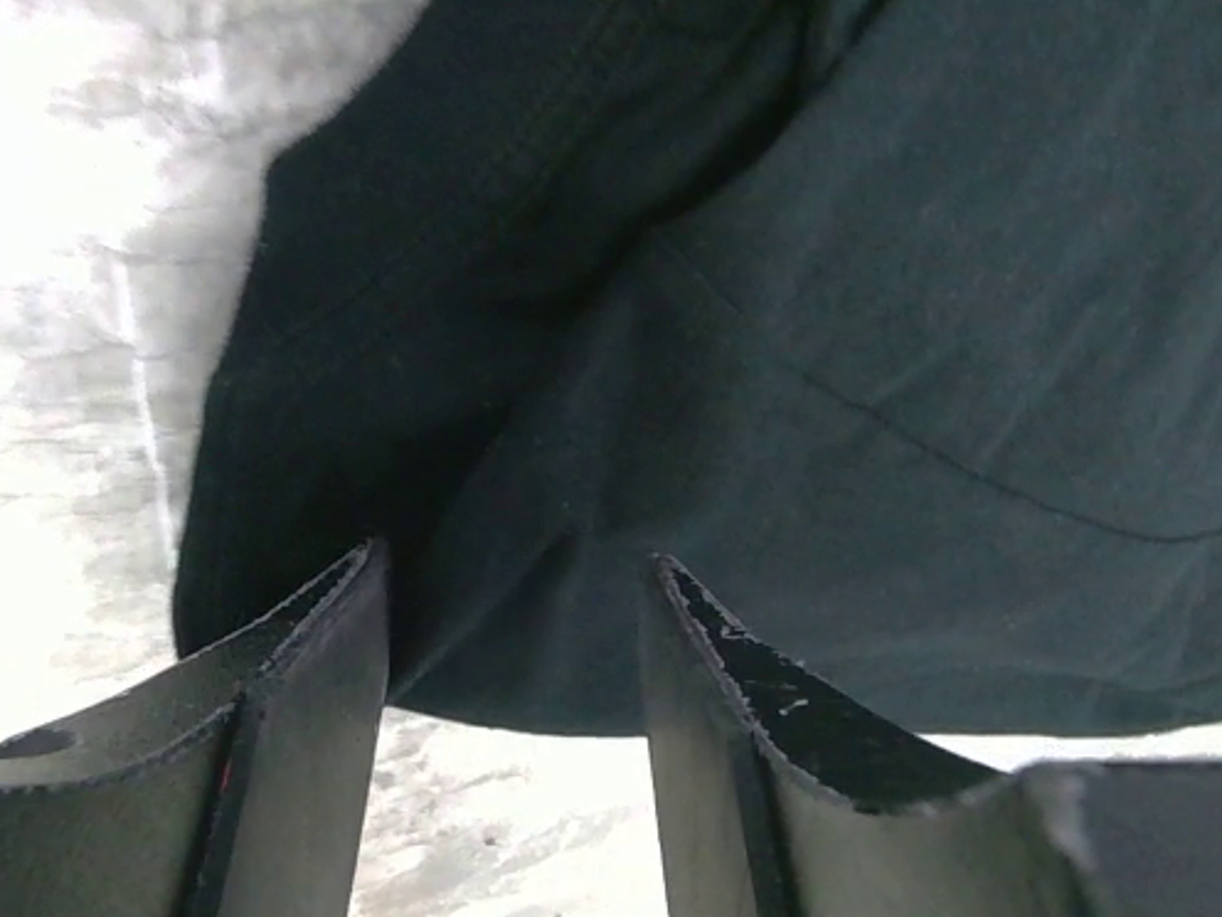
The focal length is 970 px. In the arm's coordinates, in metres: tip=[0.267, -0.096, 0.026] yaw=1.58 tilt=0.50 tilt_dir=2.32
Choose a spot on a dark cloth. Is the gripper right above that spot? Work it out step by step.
Dark cloth: at (838, 235)
Where the gripper would land: (499, 543)
Error right in the picture ~ 0.055 m
Error up in the picture ~ 0.045 m
Picture right, in the arm's axes = (cos(yaw), sin(yaw)) = (cos(1.58), sin(1.58)) = (-0.009, 1.000)
Picture up, in the arm's axes = (-sin(yaw), cos(yaw)) = (-1.000, -0.009)
Move = error right * picture right + error up * picture up = 0.055 * (-0.009, 1.000) + 0.045 * (-1.000, -0.009) = (-0.045, 0.055) m
Goal = tip + move = (0.267, -0.096) + (-0.045, 0.055) = (0.222, -0.041) m
Distance to move = sqrt((-0.045)**2 + 0.055**2) = 0.071 m
Lined up (within 0.02 m)? 0.071 >= 0.02, so no
